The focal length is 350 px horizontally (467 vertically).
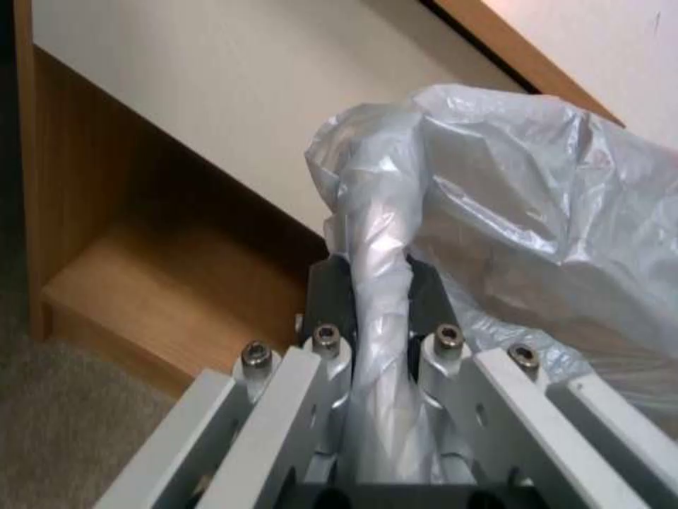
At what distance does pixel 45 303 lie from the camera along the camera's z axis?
37.8cm

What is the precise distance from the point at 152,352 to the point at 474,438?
1.298 feet

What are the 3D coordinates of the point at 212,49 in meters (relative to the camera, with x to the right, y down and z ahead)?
(-0.087, -0.105, 0.231)

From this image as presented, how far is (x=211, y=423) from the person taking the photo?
7.2 centimetres

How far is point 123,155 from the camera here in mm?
419

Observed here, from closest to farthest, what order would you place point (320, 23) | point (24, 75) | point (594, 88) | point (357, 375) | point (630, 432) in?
1. point (630, 432)
2. point (357, 375)
3. point (320, 23)
4. point (24, 75)
5. point (594, 88)

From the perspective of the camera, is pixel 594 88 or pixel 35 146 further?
pixel 594 88

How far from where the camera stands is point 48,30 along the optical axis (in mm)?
242

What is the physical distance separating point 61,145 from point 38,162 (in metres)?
0.024

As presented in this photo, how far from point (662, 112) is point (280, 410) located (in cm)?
67.7

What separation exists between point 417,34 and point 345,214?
0.130 m

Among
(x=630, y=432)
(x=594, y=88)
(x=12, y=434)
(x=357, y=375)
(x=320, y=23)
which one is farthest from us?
(x=594, y=88)

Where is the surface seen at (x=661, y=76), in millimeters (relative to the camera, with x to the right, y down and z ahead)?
(458, -191, 483)

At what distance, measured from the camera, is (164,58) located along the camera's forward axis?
0.238 metres

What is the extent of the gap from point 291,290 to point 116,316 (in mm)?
238

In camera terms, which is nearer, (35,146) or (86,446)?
(35,146)

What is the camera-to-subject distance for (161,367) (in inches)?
15.65

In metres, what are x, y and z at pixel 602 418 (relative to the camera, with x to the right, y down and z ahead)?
(0.056, 0.026, 0.072)

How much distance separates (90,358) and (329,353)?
0.445m

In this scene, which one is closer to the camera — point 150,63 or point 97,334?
point 150,63

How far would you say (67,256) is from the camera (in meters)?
0.390

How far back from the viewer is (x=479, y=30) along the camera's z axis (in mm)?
192

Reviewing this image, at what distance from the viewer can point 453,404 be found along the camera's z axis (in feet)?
0.305
